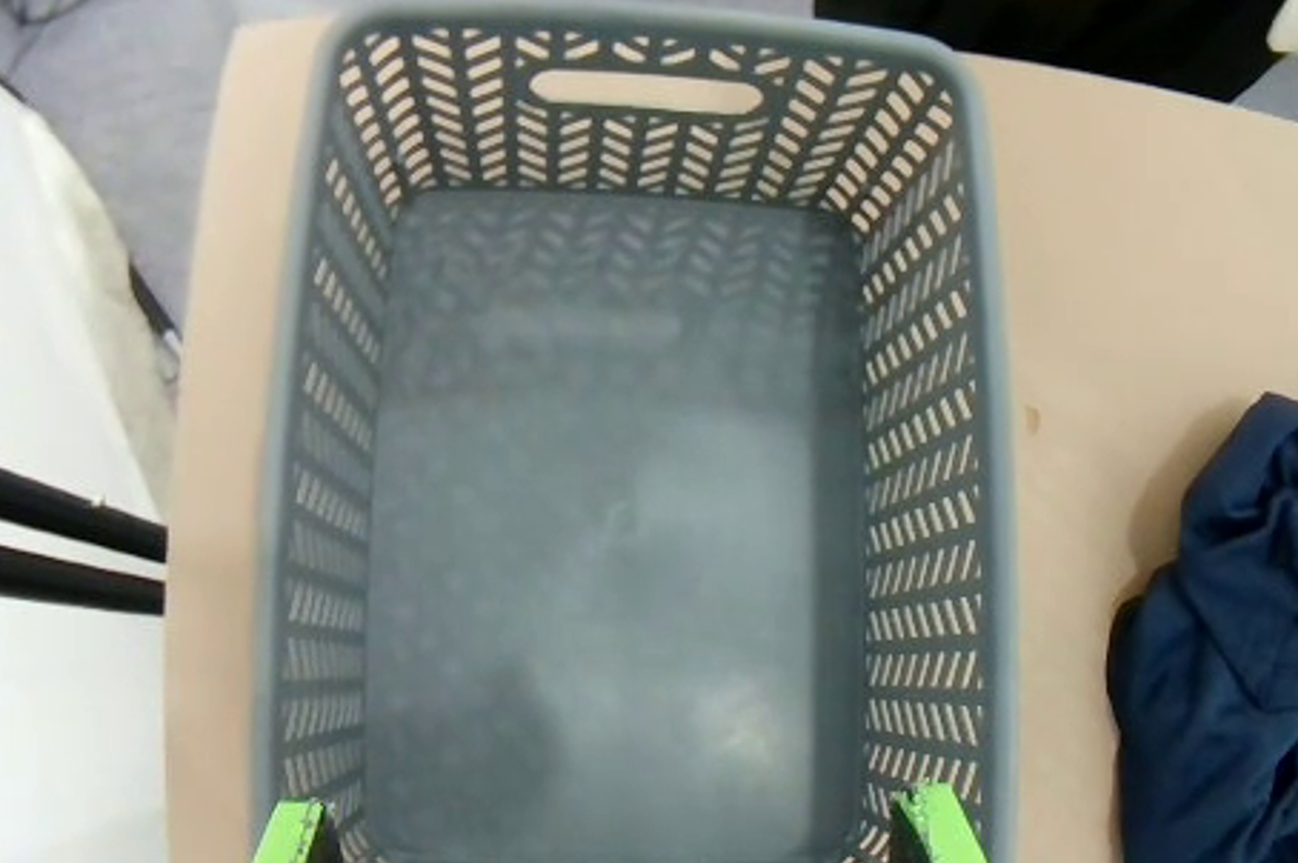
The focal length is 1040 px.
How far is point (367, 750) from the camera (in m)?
0.393
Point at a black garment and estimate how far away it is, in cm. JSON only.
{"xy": [1182, 21], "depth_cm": 59.7}
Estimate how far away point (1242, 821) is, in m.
0.393
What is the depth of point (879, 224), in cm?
41.8
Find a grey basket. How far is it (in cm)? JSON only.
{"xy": [636, 578], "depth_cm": 41.5}
